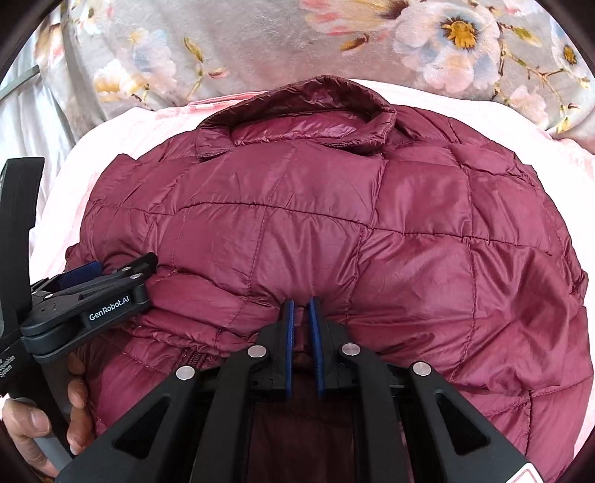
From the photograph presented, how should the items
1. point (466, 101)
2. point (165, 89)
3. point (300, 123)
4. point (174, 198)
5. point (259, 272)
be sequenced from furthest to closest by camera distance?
point (165, 89), point (466, 101), point (300, 123), point (174, 198), point (259, 272)

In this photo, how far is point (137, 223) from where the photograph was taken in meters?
0.169

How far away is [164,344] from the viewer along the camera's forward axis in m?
0.106

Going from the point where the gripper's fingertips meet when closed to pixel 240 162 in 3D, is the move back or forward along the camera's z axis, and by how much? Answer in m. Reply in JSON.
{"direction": "forward", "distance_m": 0.034}

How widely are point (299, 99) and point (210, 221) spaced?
20.1 centimetres

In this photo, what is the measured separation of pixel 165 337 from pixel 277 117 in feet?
0.889

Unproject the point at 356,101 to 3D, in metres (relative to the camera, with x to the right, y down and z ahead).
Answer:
(0.064, -0.166, 0.214)

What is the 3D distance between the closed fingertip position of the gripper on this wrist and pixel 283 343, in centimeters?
4.9

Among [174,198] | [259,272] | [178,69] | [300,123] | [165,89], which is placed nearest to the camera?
[259,272]

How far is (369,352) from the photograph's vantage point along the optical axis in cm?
7.2

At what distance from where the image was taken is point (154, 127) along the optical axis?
35.6 centimetres

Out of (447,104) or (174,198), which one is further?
(447,104)

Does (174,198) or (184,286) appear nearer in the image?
(184,286)

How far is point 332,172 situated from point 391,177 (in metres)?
0.038

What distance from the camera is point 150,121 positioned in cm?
37.2

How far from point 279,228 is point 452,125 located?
21.6 centimetres

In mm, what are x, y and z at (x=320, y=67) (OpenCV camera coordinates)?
(38, -320, 310)

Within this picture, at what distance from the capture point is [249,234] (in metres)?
0.130

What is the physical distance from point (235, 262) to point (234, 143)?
17.8cm

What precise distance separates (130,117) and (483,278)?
66.2cm

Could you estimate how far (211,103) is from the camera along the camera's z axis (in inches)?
15.09

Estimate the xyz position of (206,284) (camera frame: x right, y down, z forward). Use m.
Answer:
(-0.055, 0.021, 0.127)

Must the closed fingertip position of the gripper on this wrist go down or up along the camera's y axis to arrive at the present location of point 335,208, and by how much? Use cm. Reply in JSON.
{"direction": "up", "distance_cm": 6.0}

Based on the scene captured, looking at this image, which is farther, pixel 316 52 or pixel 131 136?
pixel 131 136

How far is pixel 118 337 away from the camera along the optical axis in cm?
10.9

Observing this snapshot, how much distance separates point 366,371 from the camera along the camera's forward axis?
63mm

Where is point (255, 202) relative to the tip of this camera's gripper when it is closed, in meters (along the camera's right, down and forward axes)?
(-0.028, -0.066, 0.009)
